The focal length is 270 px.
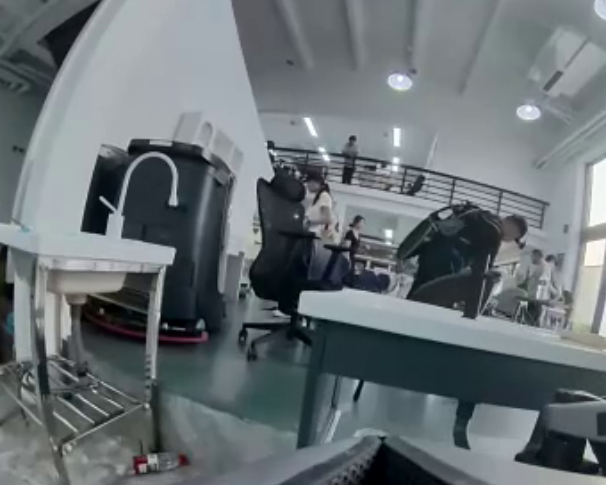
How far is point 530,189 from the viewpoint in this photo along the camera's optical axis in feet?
17.03

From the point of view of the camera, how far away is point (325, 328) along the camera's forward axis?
1.172 feet

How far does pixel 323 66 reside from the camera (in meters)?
6.63

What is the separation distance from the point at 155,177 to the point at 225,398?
3.678 ft

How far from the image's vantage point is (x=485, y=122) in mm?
5628

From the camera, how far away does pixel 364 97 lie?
257.59 inches

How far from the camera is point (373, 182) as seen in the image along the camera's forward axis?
21.563ft

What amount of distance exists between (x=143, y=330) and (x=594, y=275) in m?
6.45

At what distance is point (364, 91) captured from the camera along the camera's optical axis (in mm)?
6508

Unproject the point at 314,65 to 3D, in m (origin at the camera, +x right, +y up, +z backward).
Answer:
(0.101, 4.540, -6.694)

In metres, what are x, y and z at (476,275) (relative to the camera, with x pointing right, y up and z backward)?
(0.432, -0.068, -0.584)

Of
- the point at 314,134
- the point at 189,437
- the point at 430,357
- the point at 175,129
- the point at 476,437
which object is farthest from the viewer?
the point at 314,134

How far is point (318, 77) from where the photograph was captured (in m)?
6.75

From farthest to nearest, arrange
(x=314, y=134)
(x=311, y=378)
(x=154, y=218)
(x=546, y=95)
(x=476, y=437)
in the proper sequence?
1. (x=314, y=134)
2. (x=546, y=95)
3. (x=154, y=218)
4. (x=476, y=437)
5. (x=311, y=378)

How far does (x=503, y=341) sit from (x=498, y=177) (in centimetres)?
700.5

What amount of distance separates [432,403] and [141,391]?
1.24 m

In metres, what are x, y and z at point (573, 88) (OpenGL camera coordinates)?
(4.535, 3.236, -3.264)

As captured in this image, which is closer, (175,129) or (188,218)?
(188,218)

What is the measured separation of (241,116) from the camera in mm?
3728

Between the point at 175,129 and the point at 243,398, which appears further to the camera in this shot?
the point at 175,129

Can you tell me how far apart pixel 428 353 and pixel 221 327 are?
1720 millimetres

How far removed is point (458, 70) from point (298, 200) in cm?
600.2
